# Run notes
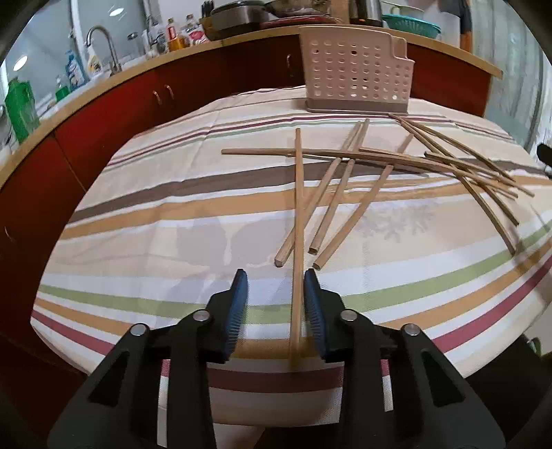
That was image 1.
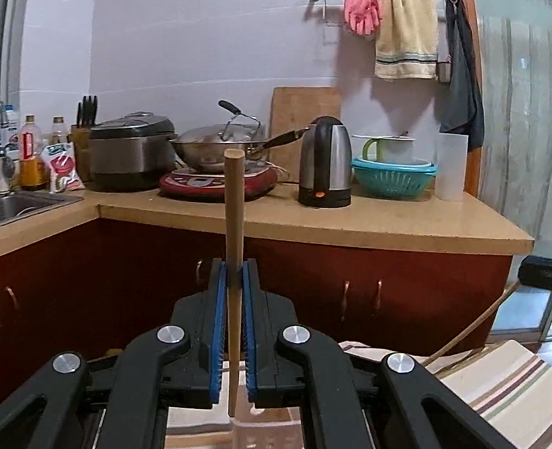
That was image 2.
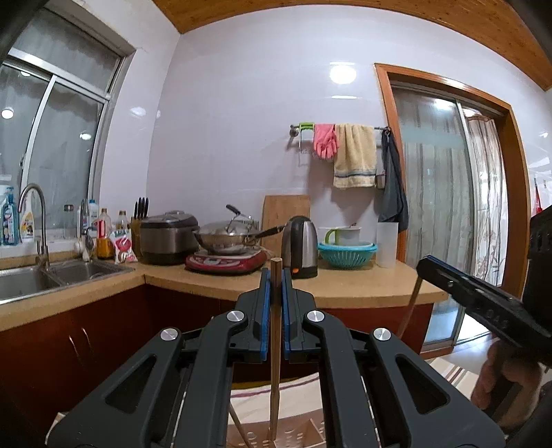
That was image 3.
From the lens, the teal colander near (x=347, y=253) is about 84.5 centimetres away.
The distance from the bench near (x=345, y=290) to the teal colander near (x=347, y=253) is 24.8 centimetres.
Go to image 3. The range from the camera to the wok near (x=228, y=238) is 85.2 centimetres.
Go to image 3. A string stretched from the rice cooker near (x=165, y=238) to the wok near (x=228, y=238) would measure 29.5 centimetres.
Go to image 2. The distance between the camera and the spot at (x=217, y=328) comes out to 8.4 centimetres.
